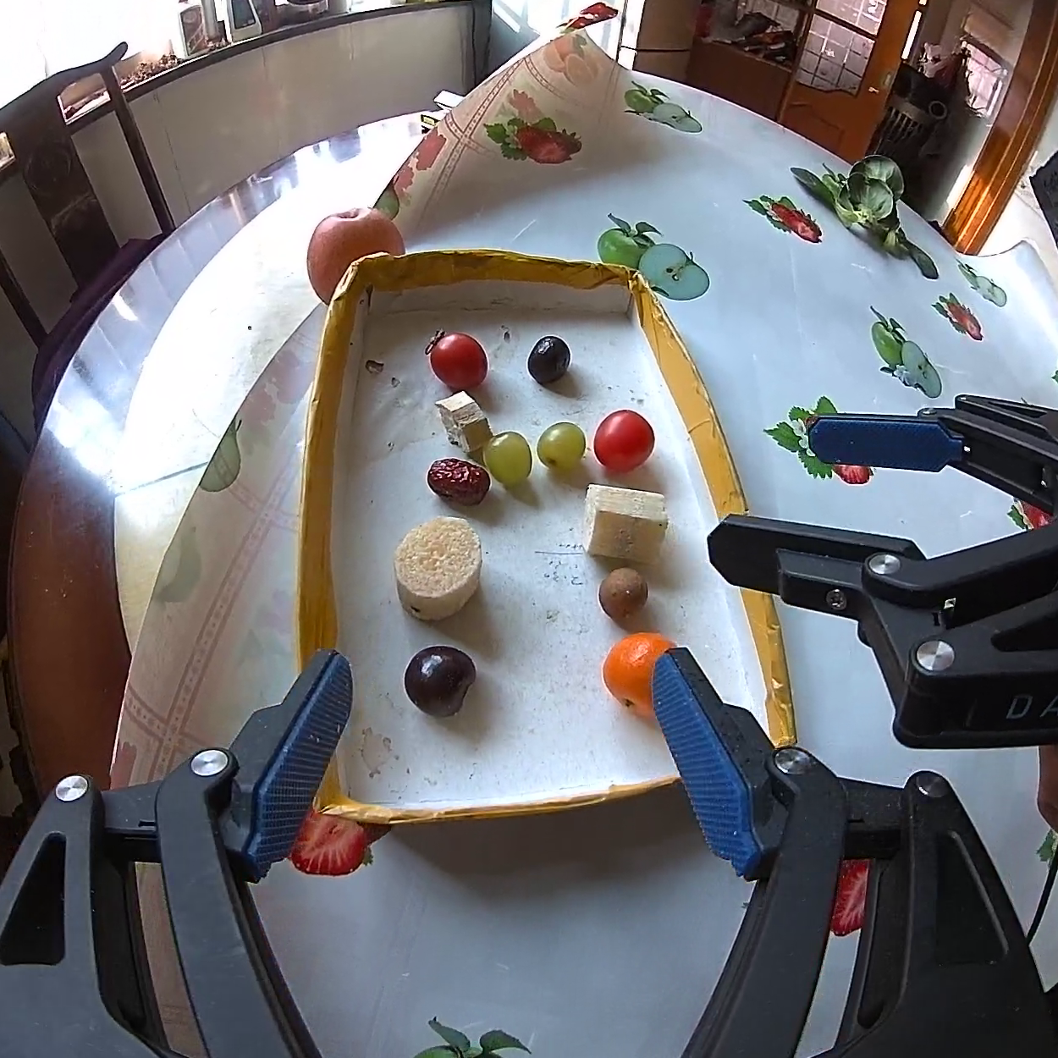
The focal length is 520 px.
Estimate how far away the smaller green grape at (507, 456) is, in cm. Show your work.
Physical span ≈ 2.4 cm
Opposite edges: (491, 440), (527, 476)
Apparent span = √((527 − 491)² + (476 − 440)²) = 51 px
Distance from the camera = focal length × physical span ÷ apparent span = 520 × 2.4 ÷ 51 = 24.5 cm
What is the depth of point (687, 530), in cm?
25.4
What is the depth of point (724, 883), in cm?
17.1
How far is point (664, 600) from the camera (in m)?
0.235
